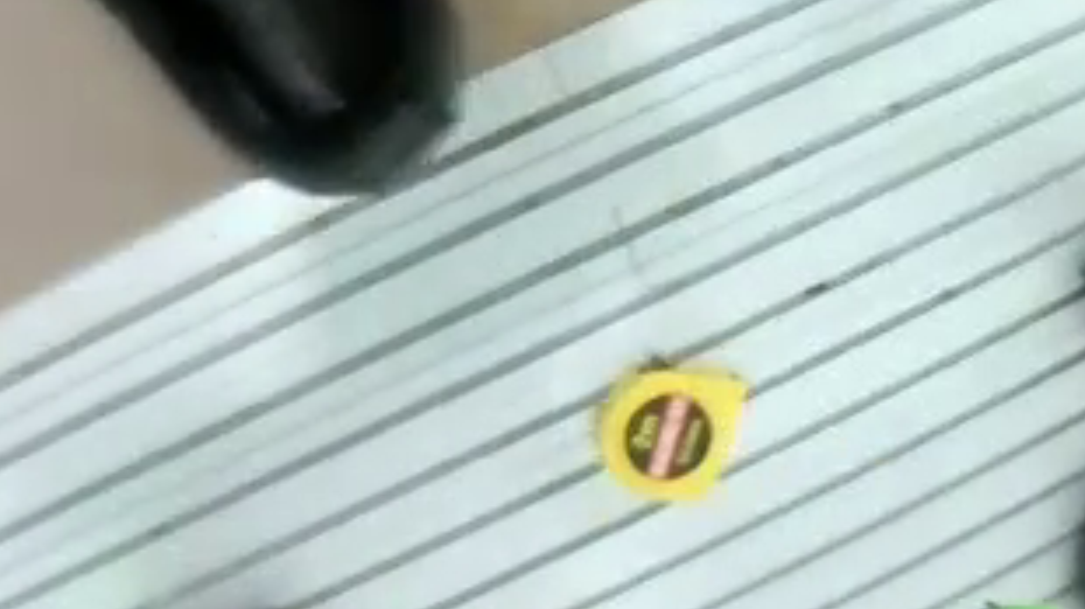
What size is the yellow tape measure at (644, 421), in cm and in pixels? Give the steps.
Real size ~ 6.2 cm
Edge pixels: (595, 408), (734, 446)
Size in the image = sqrt((734 - 595)**2 + (446 - 408)**2) = 144 px
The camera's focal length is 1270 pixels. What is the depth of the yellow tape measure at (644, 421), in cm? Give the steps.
Distance from the camera = focal length * real size / size in the image = 1270 * 6.2 / 144 = 54.7 cm
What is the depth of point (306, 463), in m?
0.54
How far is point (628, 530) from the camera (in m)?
0.57
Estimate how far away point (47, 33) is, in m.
0.34
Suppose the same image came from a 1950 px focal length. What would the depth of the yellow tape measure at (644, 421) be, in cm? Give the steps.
Distance from the camera = focal length * real size / size in the image = 1950 * 6.2 / 144 = 84.0 cm
